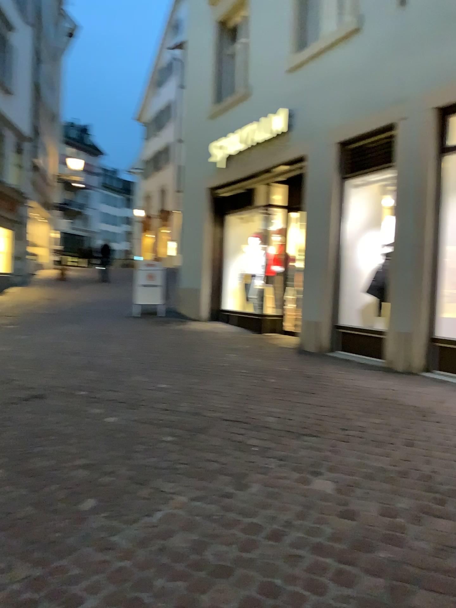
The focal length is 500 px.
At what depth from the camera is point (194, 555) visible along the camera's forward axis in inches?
82.7

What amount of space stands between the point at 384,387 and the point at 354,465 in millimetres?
1769

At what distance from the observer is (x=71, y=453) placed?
3189 millimetres

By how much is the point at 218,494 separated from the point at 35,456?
130 cm

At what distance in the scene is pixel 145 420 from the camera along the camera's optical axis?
375 centimetres

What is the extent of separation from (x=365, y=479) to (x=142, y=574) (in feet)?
4.20

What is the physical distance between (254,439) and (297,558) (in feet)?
4.15

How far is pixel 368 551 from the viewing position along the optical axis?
6.81ft

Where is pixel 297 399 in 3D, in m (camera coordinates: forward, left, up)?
(4.14, -0.57, -0.83)

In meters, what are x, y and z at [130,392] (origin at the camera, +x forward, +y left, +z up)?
(4.52, 0.86, -0.85)

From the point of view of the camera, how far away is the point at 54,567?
80.9 inches

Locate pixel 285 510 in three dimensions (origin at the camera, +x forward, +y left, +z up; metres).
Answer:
(2.42, -0.28, -1.02)

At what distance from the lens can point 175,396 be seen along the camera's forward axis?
4336 mm

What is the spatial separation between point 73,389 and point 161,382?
2.64 feet

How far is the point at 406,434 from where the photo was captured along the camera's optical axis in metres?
3.28

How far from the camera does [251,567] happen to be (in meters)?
2.01

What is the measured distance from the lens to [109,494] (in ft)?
8.67
